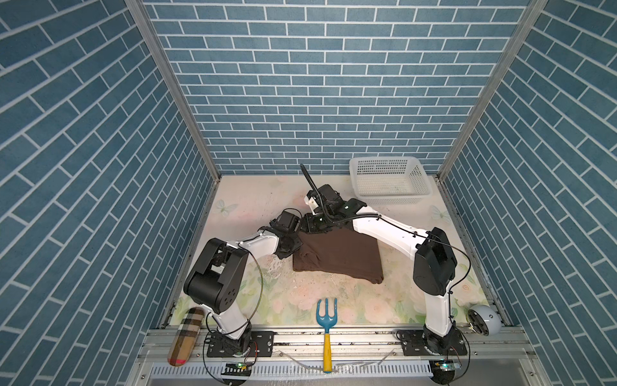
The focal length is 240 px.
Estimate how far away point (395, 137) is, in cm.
109.7
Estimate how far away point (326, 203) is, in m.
0.68
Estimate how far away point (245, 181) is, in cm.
122.4
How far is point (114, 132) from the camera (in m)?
0.65
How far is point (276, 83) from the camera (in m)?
0.90
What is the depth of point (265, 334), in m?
0.77
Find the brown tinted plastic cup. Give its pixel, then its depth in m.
(185, 338), 0.734 m
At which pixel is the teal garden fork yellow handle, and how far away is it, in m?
(327, 321), 0.798 m
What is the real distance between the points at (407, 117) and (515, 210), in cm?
52.8
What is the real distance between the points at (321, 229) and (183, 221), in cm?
61.7
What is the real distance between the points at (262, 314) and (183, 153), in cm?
71.0
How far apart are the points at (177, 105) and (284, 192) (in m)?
0.57
